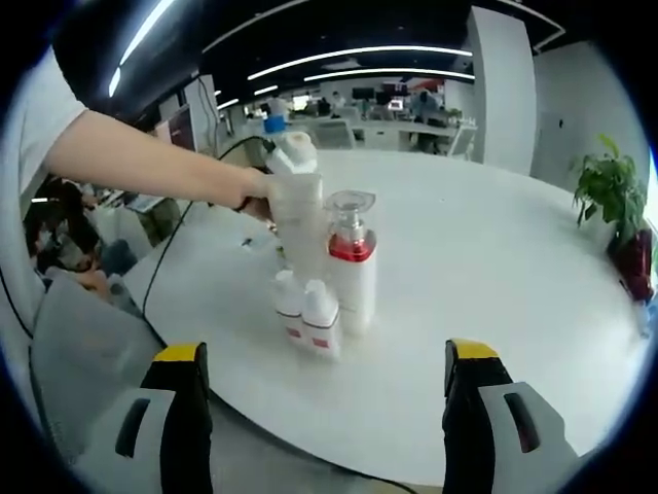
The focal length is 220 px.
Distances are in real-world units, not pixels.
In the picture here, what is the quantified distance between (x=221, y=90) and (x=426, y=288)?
606.3 cm

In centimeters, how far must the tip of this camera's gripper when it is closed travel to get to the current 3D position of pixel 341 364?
12.1

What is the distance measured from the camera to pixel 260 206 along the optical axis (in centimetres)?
33.5

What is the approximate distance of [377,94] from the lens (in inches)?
153.15

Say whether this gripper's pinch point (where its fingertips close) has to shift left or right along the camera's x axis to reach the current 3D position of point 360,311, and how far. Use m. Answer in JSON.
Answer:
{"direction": "right", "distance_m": 0.026}

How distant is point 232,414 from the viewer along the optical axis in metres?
0.186

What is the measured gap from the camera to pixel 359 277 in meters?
0.193

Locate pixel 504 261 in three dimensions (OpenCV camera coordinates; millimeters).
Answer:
(332, 24, 304)

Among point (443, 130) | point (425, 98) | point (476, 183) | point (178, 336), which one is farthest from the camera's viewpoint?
point (425, 98)

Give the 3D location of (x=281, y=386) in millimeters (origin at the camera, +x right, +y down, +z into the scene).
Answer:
(-49, 153, 205)

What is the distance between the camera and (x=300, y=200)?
0.620 ft

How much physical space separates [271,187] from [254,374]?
0.209 m

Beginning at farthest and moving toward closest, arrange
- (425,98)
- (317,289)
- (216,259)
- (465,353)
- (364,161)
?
(425,98), (364,161), (216,259), (317,289), (465,353)

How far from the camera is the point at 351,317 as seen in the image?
232mm

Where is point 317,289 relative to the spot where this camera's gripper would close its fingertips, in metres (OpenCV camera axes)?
(-0.018, -0.024, 0.041)

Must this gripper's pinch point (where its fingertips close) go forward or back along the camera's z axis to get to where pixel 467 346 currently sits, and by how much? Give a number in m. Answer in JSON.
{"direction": "back", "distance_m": 0.046}

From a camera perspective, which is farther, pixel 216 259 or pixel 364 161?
pixel 364 161

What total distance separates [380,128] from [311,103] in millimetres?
3263

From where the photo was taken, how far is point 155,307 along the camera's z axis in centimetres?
31.8

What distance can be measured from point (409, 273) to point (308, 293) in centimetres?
21.3

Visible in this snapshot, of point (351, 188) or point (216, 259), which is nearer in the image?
point (216, 259)

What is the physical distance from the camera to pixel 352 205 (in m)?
0.172

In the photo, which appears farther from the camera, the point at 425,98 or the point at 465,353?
the point at 425,98

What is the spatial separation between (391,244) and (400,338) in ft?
0.638

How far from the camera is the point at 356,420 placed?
0.544ft

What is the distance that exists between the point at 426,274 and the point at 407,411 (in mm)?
211

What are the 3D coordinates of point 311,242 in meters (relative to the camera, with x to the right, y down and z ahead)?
(-0.014, -0.006, 0.208)
